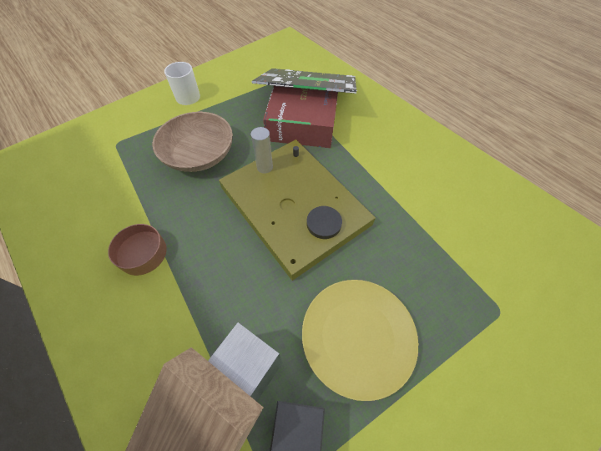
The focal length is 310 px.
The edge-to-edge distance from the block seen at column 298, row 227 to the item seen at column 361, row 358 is 0.036 m.
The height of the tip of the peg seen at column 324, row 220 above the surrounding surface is 0.009 m.
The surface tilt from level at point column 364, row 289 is 24 degrees.
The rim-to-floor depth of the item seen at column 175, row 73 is 0.053 m.
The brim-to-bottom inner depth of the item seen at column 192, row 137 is 0.028 m.
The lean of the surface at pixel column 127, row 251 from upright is 90 degrees.
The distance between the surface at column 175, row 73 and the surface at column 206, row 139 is 0.158 m.
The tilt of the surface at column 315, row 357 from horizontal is 25 degrees.
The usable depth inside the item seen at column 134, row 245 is 0.018 m.
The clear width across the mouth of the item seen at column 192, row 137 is 0.117 m.
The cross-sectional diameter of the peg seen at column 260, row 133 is 0.025 m.
